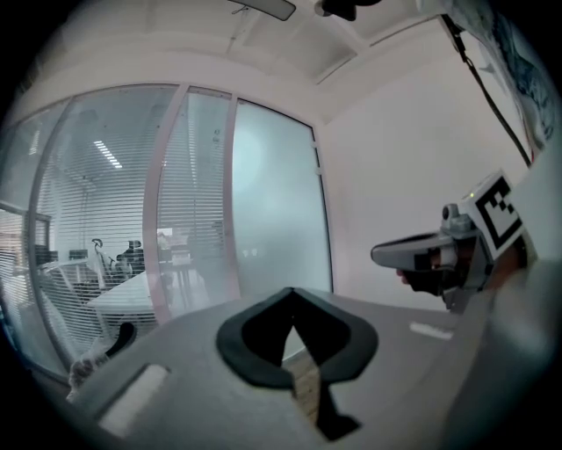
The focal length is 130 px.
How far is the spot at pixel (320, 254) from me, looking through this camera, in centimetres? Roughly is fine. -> 107 centimetres
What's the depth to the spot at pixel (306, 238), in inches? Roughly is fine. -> 40 inches
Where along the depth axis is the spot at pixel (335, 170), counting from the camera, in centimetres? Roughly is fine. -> 128 centimetres
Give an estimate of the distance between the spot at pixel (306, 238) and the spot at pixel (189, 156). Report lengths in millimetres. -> 949 millimetres
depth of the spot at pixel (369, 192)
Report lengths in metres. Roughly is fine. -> 1.01 metres
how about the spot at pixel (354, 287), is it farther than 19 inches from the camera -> Yep
